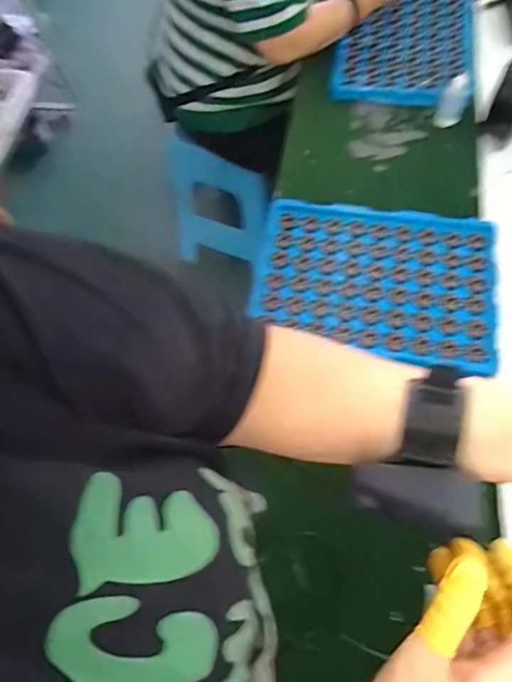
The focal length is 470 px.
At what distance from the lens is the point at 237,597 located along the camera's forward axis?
262mm

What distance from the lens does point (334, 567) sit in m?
0.593

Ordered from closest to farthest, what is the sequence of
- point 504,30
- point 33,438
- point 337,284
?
point 33,438, point 337,284, point 504,30

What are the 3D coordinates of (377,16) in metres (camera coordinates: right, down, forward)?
(0.258, -0.690, 0.997)

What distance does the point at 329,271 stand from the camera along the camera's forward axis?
0.752 meters

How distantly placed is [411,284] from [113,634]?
0.648m

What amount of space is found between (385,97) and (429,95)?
88 mm

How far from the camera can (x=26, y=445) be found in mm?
178

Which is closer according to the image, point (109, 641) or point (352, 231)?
point (109, 641)

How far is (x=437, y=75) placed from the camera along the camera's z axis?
3.087 ft

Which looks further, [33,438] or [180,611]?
[180,611]

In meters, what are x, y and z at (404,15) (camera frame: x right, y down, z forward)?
(0.320, -0.699, 1.006)

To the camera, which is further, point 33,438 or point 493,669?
point 493,669

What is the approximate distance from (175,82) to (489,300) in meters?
0.825

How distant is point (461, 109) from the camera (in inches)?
34.13

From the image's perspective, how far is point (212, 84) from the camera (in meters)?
1.021

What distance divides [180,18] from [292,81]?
0.256 meters

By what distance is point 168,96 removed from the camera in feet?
3.523

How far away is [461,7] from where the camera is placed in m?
1.013

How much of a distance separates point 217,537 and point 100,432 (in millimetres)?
87

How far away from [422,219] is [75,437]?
28.56 inches

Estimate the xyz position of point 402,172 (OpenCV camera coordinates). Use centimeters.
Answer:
(26.3, -30.3, 84.0)

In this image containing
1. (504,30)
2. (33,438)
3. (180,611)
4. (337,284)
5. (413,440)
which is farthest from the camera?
(504,30)
